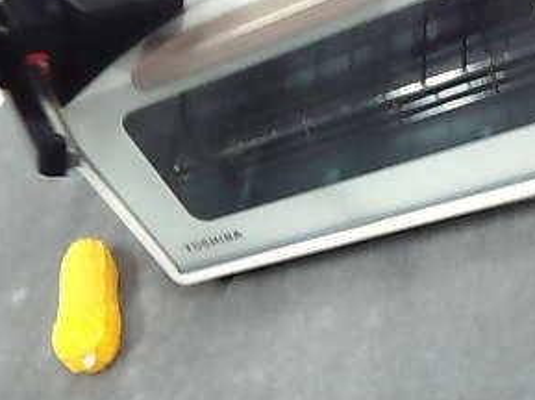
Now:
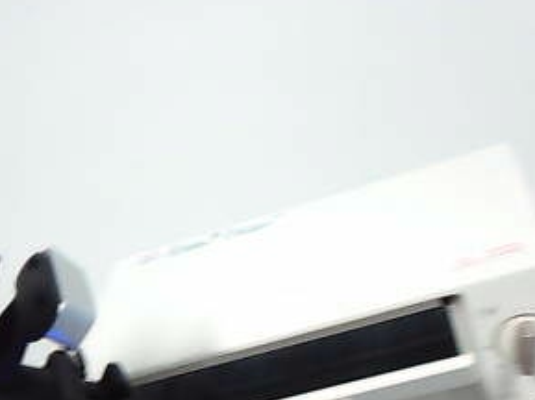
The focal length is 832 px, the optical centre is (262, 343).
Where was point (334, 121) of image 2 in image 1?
out of view
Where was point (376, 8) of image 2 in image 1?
out of view
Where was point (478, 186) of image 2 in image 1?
out of view
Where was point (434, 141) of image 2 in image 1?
out of view
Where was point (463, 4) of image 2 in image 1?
out of view
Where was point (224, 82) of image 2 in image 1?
out of view
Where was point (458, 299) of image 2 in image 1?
out of view
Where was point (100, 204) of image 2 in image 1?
out of view
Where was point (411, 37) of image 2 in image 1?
out of view
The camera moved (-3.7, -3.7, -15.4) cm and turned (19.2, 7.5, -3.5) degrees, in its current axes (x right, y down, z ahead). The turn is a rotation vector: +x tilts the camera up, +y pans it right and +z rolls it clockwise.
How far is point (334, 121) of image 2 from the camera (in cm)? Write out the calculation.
Match in image 1: out of view, so can't triangulate
Depth ≈ 91.5 cm
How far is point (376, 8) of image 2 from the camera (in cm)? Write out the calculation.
Match in image 1: out of view, so can't triangulate
Depth ≈ 85.5 cm
